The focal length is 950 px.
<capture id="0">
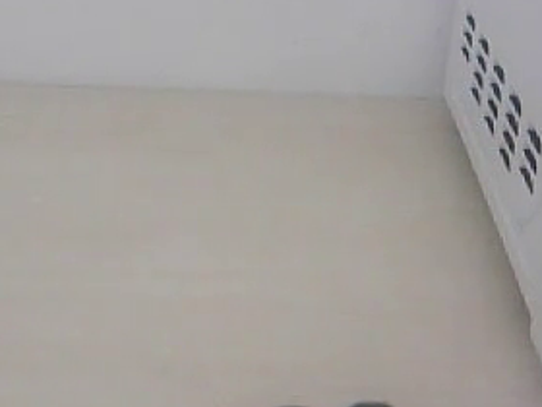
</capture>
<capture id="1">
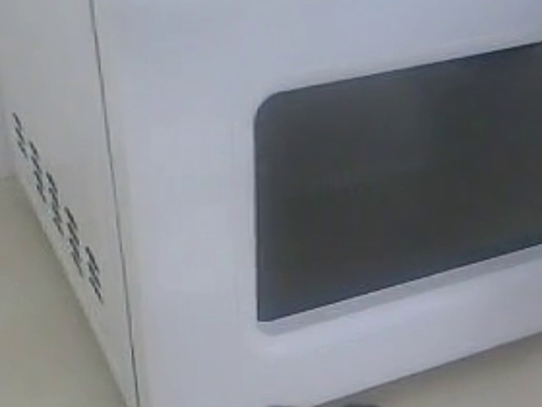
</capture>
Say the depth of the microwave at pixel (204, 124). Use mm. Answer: approximately 359 millimeters
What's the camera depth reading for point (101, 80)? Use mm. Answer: approximately 358 millimeters
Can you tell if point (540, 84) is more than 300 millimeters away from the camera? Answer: yes
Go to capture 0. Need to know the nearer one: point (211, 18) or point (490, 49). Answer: point (490, 49)
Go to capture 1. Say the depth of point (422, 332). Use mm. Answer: approximately 474 millimeters
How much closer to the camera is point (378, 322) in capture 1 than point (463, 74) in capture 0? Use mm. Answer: 96 millimeters
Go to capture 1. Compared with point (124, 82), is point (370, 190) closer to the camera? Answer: no
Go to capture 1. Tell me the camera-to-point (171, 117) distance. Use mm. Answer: approximately 353 millimeters
